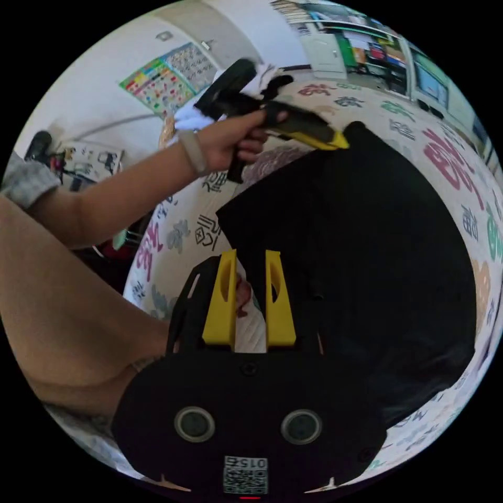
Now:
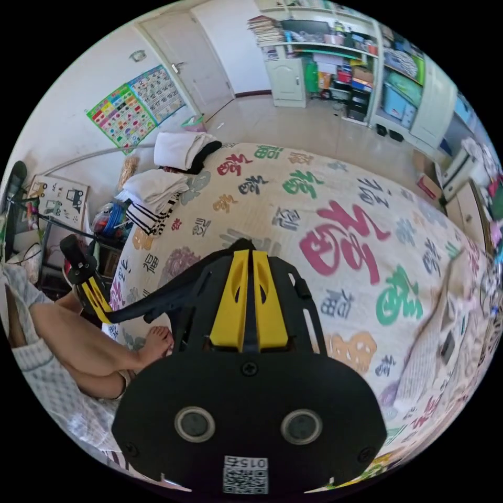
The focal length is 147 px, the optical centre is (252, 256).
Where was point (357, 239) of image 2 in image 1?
out of view
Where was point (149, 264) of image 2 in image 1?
[210, 181]
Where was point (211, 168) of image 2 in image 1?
[291, 91]
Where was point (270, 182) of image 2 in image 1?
[368, 102]
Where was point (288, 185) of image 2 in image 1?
[387, 108]
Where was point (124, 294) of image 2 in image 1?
[163, 233]
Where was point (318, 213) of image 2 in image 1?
[424, 134]
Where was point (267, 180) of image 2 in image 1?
[364, 101]
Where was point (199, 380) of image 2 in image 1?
on the gripper
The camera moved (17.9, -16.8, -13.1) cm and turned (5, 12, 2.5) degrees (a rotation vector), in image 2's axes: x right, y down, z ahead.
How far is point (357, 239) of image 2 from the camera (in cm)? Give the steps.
In image 1: out of view, so can't triangulate
Depth ≈ 29.1 cm
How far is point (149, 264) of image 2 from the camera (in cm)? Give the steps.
In image 1: (210, 181)
Lens distortion: too large to triangulate
Depth ≈ 42.6 cm
